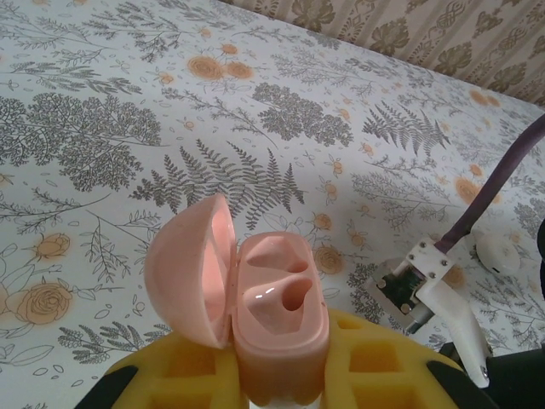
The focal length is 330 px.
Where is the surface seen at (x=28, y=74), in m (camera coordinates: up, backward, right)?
(0.117, -0.294, -0.221)

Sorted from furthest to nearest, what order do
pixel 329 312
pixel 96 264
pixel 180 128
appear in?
pixel 180 128
pixel 96 264
pixel 329 312

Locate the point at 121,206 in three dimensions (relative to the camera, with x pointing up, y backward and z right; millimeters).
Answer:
(-1, -261, -122)

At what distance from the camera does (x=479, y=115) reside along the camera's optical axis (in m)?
0.565

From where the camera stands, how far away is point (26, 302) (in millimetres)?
207

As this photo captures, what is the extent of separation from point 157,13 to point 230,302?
0.439 metres

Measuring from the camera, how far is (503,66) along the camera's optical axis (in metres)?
0.617

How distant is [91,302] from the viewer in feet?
0.719

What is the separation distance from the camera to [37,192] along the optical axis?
0.800ft

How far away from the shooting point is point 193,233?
0.232 ft

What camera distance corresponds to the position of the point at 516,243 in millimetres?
414

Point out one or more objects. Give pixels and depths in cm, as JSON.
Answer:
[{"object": "pink charging case", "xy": [277, 298], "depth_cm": 7.6}]

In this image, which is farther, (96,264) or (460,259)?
(460,259)

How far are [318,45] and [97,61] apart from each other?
0.311 meters

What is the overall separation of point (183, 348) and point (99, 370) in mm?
175

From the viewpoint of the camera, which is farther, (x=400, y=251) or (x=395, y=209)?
(x=395, y=209)

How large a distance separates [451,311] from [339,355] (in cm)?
14.5

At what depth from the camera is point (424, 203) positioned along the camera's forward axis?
1.283ft
